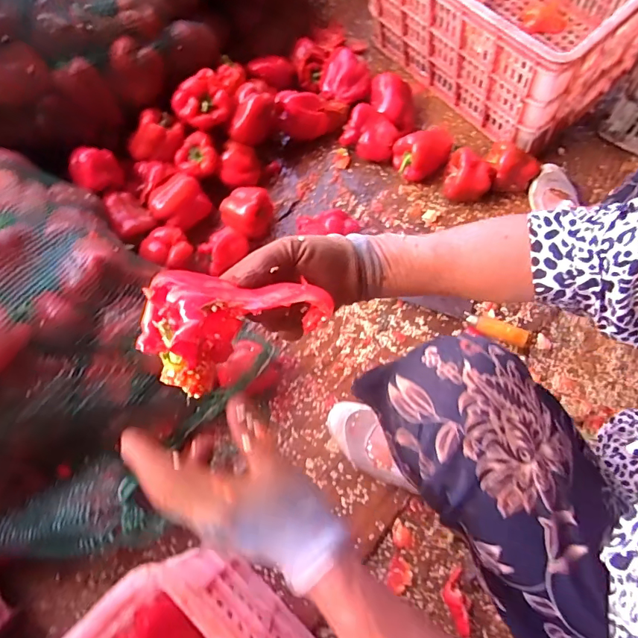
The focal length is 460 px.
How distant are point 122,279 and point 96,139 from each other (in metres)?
0.358

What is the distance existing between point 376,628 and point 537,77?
2.724 ft

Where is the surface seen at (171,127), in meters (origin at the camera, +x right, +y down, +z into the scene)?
(-0.277, -0.362, 0.863)

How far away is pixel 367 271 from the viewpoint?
16.26 inches

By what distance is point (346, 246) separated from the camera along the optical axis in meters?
0.408

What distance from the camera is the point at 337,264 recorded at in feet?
1.321

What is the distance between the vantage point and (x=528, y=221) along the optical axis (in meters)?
0.403

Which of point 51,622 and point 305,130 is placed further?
point 305,130

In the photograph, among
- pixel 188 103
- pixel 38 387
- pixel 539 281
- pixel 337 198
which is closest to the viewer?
pixel 539 281

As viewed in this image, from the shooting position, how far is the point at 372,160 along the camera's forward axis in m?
0.975

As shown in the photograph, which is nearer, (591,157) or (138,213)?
(138,213)

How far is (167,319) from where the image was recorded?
34.4 cm

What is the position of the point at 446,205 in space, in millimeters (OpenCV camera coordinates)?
(259, -231, 932)

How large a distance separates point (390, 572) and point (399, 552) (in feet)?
0.100

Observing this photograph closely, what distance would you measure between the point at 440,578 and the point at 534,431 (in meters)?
0.475

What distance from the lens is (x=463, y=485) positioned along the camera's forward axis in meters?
0.328

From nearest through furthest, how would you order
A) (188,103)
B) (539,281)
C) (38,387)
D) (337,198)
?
(539,281) → (38,387) → (188,103) → (337,198)

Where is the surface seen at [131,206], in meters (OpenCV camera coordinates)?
(-0.341, -0.205, 0.833)

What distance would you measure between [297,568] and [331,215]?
2.066 feet

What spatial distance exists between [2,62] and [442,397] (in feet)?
2.700

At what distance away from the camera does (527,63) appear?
764mm

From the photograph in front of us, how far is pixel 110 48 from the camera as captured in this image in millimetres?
793

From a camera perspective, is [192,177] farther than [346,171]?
No
